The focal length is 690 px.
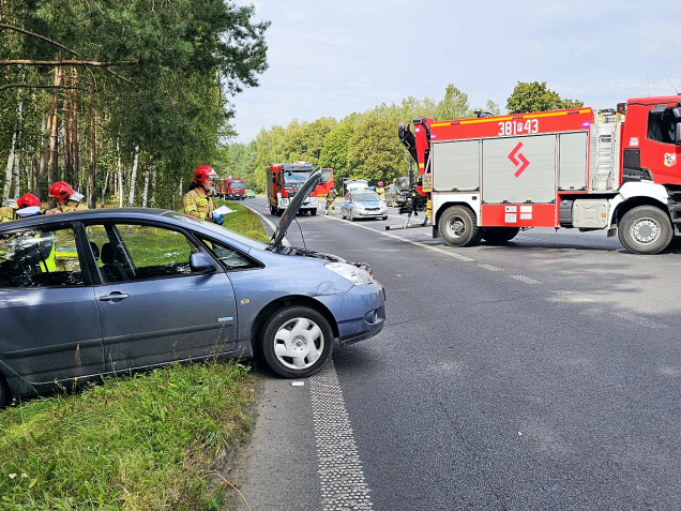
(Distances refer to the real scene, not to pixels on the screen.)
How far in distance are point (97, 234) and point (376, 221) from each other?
1185 inches

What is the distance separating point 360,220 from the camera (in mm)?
36678

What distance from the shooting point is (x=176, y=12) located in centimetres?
1359

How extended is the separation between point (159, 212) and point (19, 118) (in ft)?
57.5

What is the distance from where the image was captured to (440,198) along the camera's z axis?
1852cm

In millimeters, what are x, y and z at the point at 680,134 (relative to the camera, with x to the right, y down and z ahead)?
(6959, -2472, 14455)

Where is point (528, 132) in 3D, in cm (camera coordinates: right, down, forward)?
(456, -299, 1704)

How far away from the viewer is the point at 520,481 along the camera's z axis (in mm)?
3608

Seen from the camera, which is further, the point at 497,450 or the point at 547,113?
the point at 547,113

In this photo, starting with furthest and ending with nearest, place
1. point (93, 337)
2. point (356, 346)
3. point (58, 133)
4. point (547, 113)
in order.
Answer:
point (58, 133) → point (547, 113) → point (356, 346) → point (93, 337)

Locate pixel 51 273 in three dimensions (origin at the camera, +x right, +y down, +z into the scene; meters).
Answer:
(-2.18, 0.14, 5.15)

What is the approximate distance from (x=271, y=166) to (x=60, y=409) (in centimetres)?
4664

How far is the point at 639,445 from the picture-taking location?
4.09 metres

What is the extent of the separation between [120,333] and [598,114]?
1373cm

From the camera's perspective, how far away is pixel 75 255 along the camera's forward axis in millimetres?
5230

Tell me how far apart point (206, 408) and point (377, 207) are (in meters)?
31.4

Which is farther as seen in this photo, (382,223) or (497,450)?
(382,223)

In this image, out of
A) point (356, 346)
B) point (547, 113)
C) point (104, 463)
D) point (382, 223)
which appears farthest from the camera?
point (382, 223)

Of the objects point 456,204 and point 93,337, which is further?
point 456,204

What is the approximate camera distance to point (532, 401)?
16.3ft

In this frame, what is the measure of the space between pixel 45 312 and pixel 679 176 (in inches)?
539

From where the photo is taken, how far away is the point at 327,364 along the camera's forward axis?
20.3ft

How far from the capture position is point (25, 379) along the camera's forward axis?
4992mm
